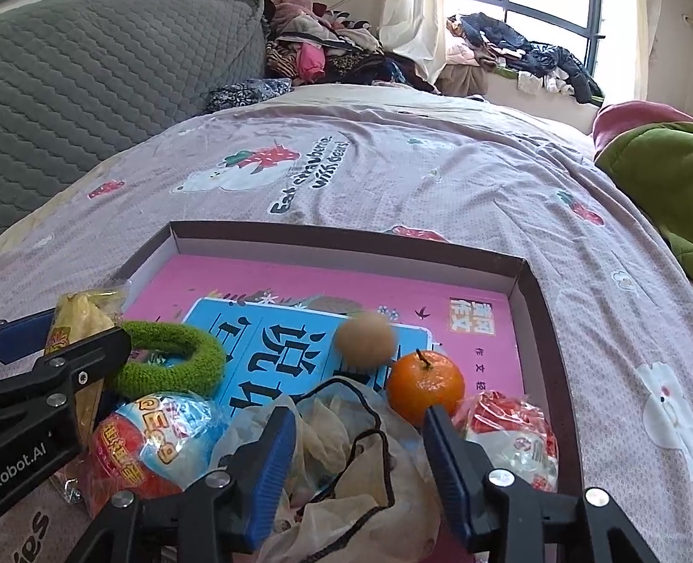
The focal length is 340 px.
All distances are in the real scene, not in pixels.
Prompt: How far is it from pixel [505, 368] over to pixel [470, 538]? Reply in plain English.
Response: The direct distance between pixel [505, 368] and pixel [470, 538] works out to 14.5 centimeters.

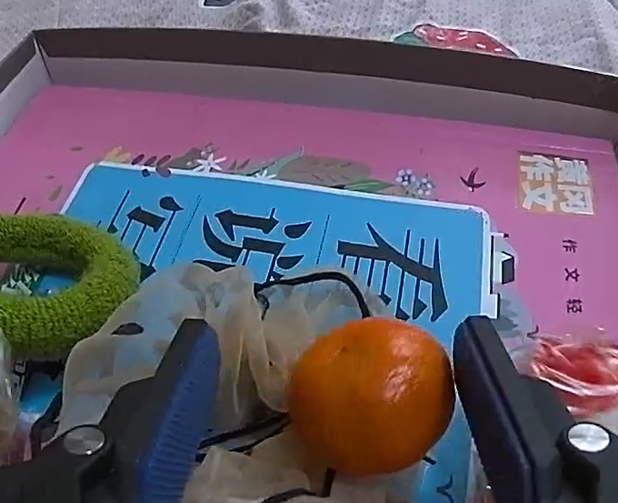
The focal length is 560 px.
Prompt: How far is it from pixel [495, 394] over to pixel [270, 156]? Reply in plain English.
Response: The direct distance between pixel [495, 394] and pixel [270, 156] works out to 15.5 centimeters.

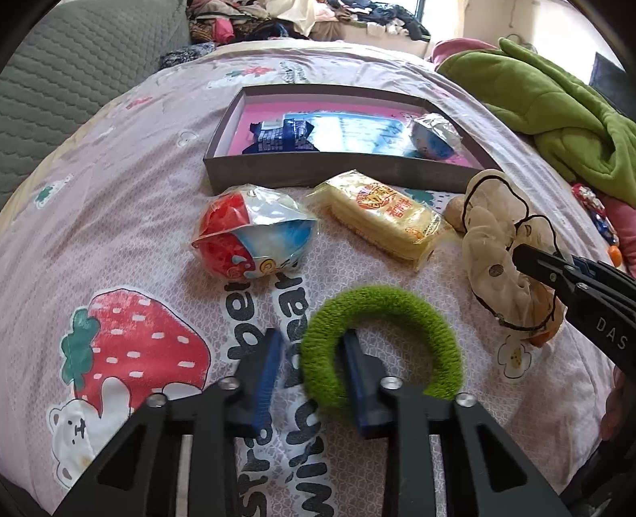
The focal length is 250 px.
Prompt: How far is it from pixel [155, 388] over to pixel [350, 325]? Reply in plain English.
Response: The direct distance between pixel [155, 388] and pixel [350, 325] works out to 10.9 centimeters.

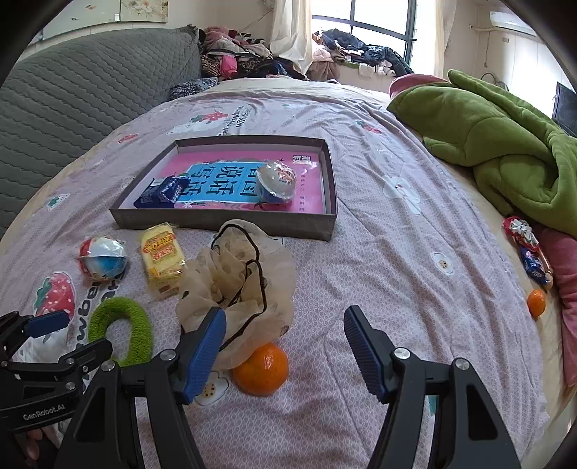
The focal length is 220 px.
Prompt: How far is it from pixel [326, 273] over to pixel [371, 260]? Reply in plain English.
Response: The direct distance between pixel [326, 273] and pixel [371, 260] works out to 5.4 centimeters.

